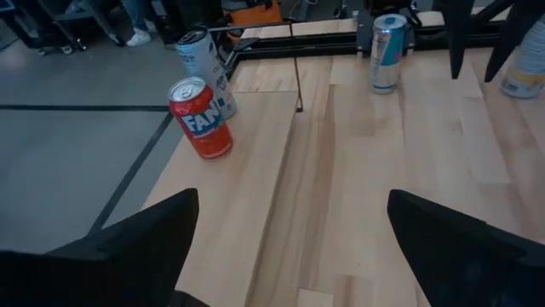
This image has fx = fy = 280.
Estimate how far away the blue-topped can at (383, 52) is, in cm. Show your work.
Actual span: about 5.3 cm
Opposite edges: (371, 51), (401, 55)
Apparent span = sqrt((401 - 371)^2 + (55 - 51)^2) = 30 px
Depth = focal length * actual span / apparent span = 280 * 5.3 / 30 = 49.5 cm
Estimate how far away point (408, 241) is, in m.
0.094
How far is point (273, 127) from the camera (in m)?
0.475
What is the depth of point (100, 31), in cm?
350.2
